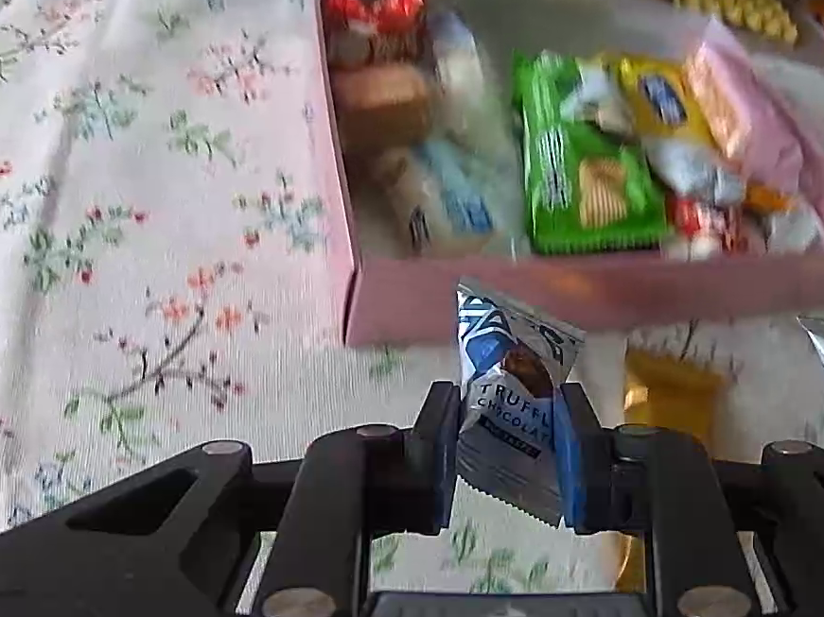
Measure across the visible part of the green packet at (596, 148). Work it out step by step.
Physical size ≈ 4.8 cm
Edge pixels: (524, 156), (636, 145)
Size in the image = √((636 − 524)² + (156 − 145)²) = 113 px
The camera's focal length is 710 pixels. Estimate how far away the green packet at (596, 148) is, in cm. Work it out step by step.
Depth = focal length × physical size / size in the image = 710 × 4.8 / 113 = 30.2 cm
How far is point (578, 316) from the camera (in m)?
0.264
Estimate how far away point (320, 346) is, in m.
0.239
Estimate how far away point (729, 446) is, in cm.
26.0
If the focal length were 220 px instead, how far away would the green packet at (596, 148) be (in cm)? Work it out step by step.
Depth = focal length × physical size / size in the image = 220 × 4.8 / 113 = 9.3 cm
